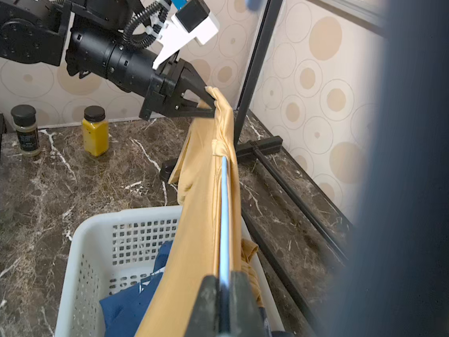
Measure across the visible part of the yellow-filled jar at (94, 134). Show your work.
Real size ≈ 11.4 cm
Edge pixels: (94, 105), (95, 156)
Size in the image = sqrt((95 - 94)^2 + (156 - 105)^2) = 51 px
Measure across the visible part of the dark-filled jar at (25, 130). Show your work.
Real size ≈ 10.8 cm
Edge pixels: (22, 104), (29, 154)
Size in the image = sqrt((29 - 22)^2 + (154 - 104)^2) = 50 px
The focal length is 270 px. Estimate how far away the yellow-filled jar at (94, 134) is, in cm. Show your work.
Distance from the camera = focal length * real size / size in the image = 270 * 11.4 / 51 = 60.4 cm
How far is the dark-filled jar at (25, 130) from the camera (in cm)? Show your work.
Distance from the camera = focal length * real size / size in the image = 270 * 10.8 / 50 = 58.3 cm
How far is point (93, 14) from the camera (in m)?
0.294
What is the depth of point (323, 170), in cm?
76.7
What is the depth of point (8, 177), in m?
0.533
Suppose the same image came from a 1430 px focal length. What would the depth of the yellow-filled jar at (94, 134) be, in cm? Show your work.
Distance from the camera = focal length * real size / size in the image = 1430 * 11.4 / 51 = 319.6 cm
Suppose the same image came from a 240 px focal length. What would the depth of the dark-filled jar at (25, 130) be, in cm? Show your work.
Distance from the camera = focal length * real size / size in the image = 240 * 10.8 / 50 = 51.8 cm
